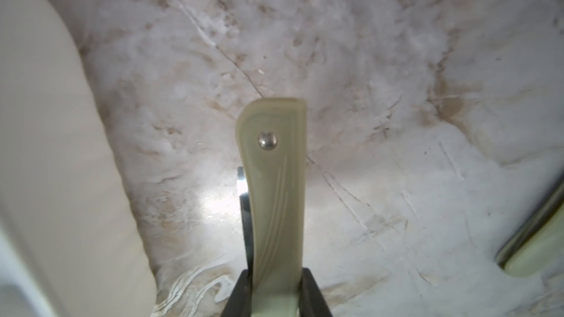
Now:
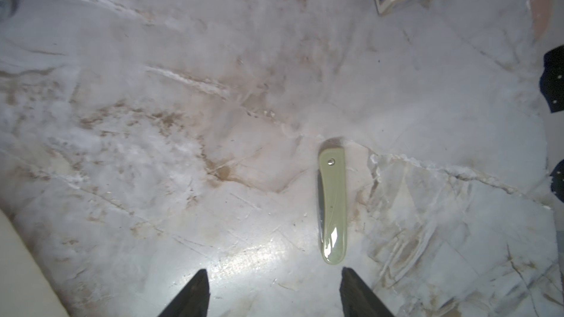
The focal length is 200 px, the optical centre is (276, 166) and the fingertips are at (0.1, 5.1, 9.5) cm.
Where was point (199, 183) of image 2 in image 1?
[406, 111]
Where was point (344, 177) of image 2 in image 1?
out of view
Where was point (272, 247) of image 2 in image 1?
[442, 231]
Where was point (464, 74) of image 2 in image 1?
out of view
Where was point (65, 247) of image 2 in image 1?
[157, 135]
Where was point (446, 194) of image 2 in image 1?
out of view
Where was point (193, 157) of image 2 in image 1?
[423, 63]
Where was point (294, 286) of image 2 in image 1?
[435, 281]
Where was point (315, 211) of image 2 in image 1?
[527, 209]
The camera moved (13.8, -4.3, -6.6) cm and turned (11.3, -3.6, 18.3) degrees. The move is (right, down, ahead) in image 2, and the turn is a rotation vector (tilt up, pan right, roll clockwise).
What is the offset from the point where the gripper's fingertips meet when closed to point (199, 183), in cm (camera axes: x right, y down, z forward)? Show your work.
Match in image 1: (406, 111)
Lens distortion: small
Without the rotation = (406, 111) rotated by (-11.3, 3.6, -18.3) degrees = (399, 111)
Shift in x = 399 - 199 = 200 px
Pixels from centre = 399 - 276 = 123 px
Depth = (focal length · move right - pixels from centre · move ahead) / shift = (200 · 13.8 - 123 · (-6.6)) / 200 = (2760 - (-811.8)) / 200 = 3571.8 / 200 = 17.9 cm
Right of the camera = (x - centre x) · depth / focal length = (199 - 276) · 17.9 / 200 = -6.9 cm
Down from the camera = (y - centre y) · depth / focal length = (183 - 166) · 17.9 / 200 = 1.5 cm
Offset = (right, down, depth) - fingertips = (-6.9, 1.5, 17.9) - (0.1, 5.1, 9.5) = (-7.0, -3.6, 8.4) cm
Would the fingertips close on that exact spot? no
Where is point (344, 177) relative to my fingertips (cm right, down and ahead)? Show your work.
Match in image 1: out of view, so can't triangulate
Depth ≈ 16.7 cm
Right of the camera = (x - centre x) · depth / focal length = (344 - 276) · 16.7 / 200 = 5.7 cm
Down from the camera = (y - centre y) · depth / focal length = (177 - 166) · 16.7 / 200 = 0.9 cm
Offset = (right, down, depth) - fingertips = (5.7, 0.9, 16.7) - (0.1, 5.1, 9.5) = (5.6, -4.2, 7.2) cm
Would the fingertips close on that exact spot? no
